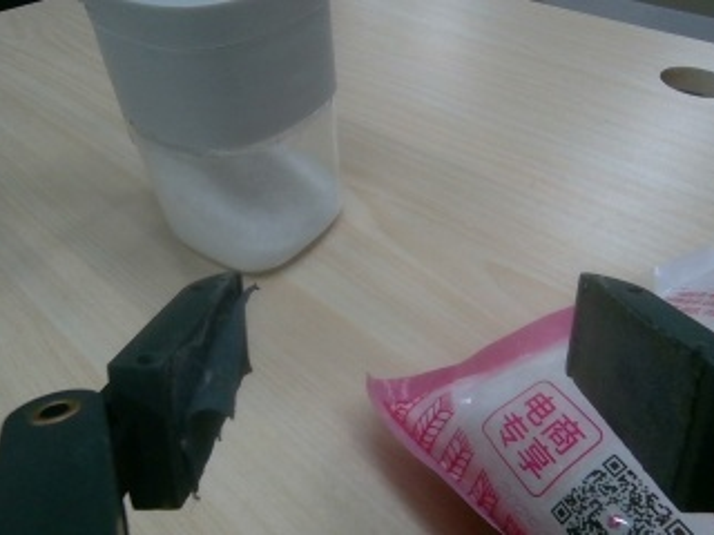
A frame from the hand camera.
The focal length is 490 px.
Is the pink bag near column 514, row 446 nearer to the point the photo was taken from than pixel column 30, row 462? No
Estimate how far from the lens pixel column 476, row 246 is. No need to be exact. 23 cm
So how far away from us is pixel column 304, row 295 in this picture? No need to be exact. 21 cm
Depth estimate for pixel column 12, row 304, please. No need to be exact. 21 cm
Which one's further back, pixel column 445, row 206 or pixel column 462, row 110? Pixel column 462, row 110
